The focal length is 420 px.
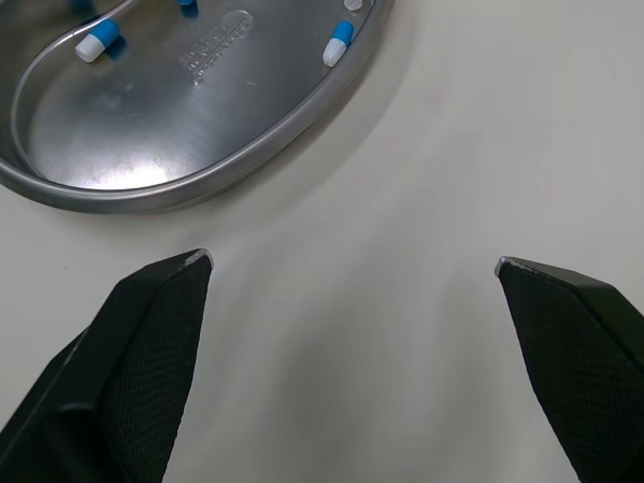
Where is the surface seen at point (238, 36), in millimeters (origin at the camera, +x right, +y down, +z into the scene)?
(-35, -85, 172)

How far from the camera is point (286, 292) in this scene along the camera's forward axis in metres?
0.133

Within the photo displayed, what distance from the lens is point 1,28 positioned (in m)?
0.145

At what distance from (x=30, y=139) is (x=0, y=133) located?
11mm

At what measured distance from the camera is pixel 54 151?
0.154m

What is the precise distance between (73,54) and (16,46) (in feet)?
0.058

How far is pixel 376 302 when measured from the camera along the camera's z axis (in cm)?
13.2

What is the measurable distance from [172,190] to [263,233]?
33mm

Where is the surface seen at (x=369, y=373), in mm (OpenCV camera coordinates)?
(14, 38, 122)

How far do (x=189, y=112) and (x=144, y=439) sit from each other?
127 mm

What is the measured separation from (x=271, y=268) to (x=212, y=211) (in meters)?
0.029

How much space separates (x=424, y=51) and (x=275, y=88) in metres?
0.061

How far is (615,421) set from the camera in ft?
0.205

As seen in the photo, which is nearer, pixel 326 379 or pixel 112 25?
pixel 326 379

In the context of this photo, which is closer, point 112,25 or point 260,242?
point 260,242

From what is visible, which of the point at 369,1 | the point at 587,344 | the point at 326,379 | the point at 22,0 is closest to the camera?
the point at 587,344

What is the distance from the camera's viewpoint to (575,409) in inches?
2.81

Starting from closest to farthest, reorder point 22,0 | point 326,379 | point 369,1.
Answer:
point 326,379
point 22,0
point 369,1

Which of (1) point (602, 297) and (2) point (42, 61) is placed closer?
(1) point (602, 297)

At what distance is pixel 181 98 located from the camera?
0.161 m

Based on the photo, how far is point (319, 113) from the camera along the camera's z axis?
0.133 metres

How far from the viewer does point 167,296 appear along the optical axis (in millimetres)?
74

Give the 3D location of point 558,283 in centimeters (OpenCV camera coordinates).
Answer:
(4.4, 0.8, 7.7)
